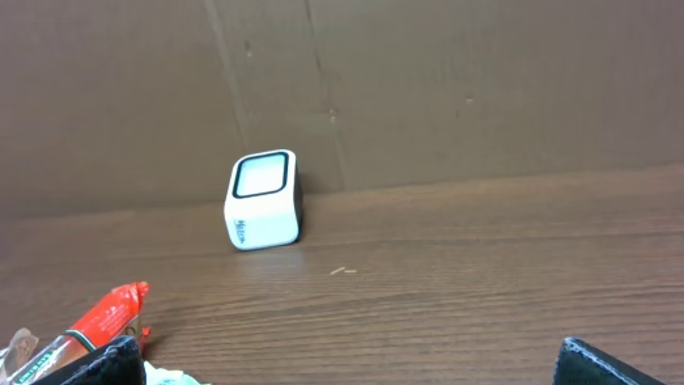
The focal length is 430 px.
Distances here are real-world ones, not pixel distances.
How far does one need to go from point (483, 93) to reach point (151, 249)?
50.4cm

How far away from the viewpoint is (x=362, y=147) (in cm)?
63.2

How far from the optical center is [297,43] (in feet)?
1.93

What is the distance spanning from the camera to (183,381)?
31.8 cm

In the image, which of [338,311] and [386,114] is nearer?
[338,311]

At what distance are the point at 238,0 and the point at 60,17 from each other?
300mm

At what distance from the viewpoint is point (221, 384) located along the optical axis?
34.2 cm

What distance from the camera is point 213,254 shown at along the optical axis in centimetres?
55.1

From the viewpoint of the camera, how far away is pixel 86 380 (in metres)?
0.07

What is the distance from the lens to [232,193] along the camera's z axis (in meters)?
0.55

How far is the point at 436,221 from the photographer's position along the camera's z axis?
51.6 centimetres

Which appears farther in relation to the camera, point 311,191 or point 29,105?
point 29,105

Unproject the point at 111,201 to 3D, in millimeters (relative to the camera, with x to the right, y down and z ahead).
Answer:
(-430, 16, 794)

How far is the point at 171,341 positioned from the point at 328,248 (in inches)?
7.74

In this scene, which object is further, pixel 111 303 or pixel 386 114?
pixel 386 114

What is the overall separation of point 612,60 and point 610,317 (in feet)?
1.10

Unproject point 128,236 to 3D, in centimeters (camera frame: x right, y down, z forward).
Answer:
(-33.2, 6.9, 66.0)

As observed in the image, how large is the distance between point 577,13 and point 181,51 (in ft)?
1.75

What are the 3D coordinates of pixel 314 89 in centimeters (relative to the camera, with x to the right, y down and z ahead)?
(-3.9, -14.6, 61.2)

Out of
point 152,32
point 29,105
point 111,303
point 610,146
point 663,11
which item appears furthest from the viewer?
point 29,105

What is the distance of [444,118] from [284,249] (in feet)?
0.92

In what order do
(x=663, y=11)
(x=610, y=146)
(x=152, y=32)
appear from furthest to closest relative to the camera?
(x=152, y=32)
(x=610, y=146)
(x=663, y=11)

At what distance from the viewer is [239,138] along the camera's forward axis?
67.3 centimetres
